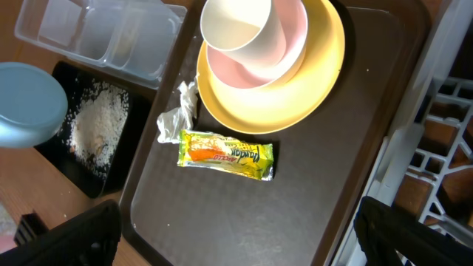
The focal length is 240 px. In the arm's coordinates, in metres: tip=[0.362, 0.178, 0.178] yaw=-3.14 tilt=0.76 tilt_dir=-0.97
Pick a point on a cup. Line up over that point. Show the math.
Cup: pixel (236, 26)
Spot straight below the gripper: (316, 192)
Offset right in the picture ≈ -0.052 m
Offset up in the picture ≈ 0.158 m
Picture right, in the arm's axes = (cos(yaw), sin(yaw)) = (cos(-3.14), sin(-3.14)) = (-1.000, -0.002)
Picture up, in the arm's axes = (-sin(yaw), cos(yaw)) = (0.002, -1.000)
Move = offset right × picture right + offset up × picture up = -0.052 × (-1.000, -0.002) + 0.158 × (0.002, -1.000) = (0.052, -0.158) m
Target = tip + move = (0.362, 0.178) + (0.052, -0.158) = (0.414, 0.020) m
Distance to move = √(0.052² + (-0.158)²) = 0.166 m
Already lined up (within 0.02 m)? 0.166 ≥ 0.02, so no
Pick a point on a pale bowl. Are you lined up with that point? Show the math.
Pale bowl: pixel (284, 51)
Spot straight below the gripper: (316, 192)
Offset right in the picture ≈ -0.018 m
Offset up in the picture ≈ 0.146 m
Picture right, in the arm's axes = (cos(yaw), sin(yaw)) = (cos(-3.14), sin(-3.14)) = (-1.000, -0.002)
Picture up, in the arm's axes = (-sin(yaw), cos(yaw)) = (0.002, -1.000)
Move = offset right × picture right + offset up × picture up = -0.018 × (-1.000, -0.002) + 0.146 × (0.002, -1.000) = (0.018, -0.146) m
Target = tip + move = (0.362, 0.178) + (0.018, -0.146) = (0.380, 0.032) m
Distance to move = √(0.018² + (-0.146)²) = 0.147 m
Lined up (within 0.02 m)? 0.147 ≥ 0.02, so no
